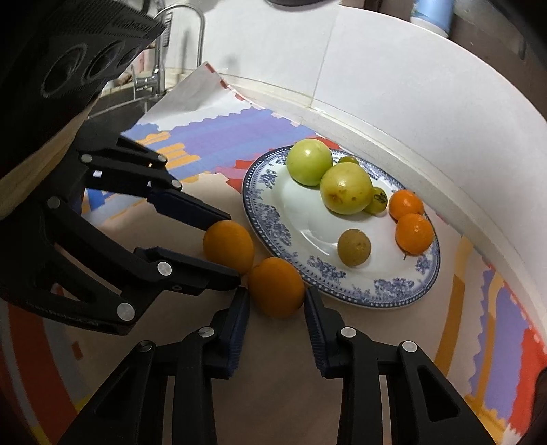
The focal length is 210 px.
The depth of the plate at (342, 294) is 0.129m.
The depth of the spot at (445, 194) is 0.212m.
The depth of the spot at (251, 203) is 0.169m.
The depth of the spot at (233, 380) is 0.095m.
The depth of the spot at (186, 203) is 0.120m.
